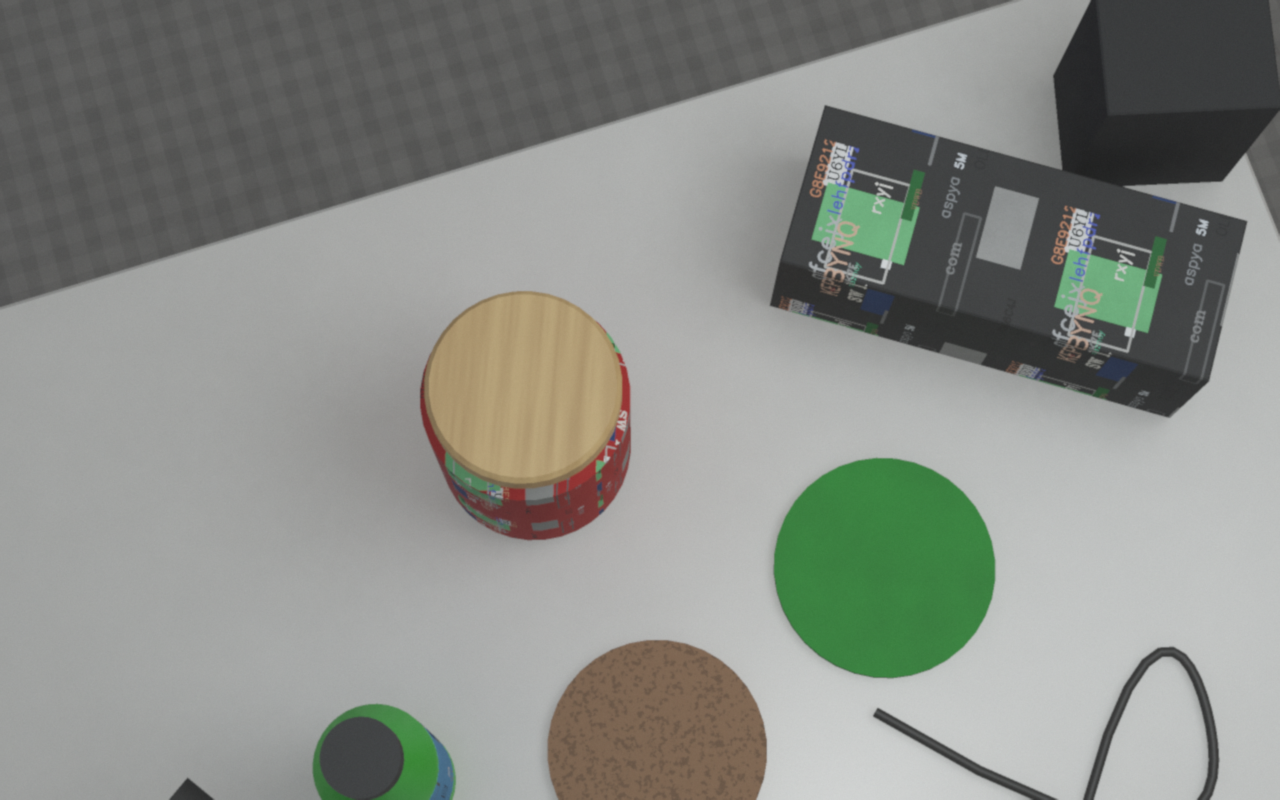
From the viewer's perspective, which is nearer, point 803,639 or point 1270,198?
point 803,639

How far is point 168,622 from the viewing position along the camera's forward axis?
0.984 m

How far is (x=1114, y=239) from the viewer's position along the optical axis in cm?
95.0

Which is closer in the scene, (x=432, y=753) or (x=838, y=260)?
(x=432, y=753)

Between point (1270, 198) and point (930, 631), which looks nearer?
point (930, 631)

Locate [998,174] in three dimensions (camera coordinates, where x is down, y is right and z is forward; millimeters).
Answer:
(-97, 153, 956)

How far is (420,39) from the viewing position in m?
1.944

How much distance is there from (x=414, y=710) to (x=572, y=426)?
17.4 centimetres

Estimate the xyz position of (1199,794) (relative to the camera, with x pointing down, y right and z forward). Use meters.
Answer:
(0.171, 0.243, 0.969)

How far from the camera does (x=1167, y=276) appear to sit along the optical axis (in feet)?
3.105

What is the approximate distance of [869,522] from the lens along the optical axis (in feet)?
3.251

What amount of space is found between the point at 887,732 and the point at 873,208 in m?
0.228

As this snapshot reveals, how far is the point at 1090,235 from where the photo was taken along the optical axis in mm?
950

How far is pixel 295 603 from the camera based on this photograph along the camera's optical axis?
0.986 meters

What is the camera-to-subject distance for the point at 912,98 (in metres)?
1.040

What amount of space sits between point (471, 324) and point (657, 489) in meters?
0.151

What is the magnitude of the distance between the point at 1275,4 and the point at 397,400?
1207 millimetres
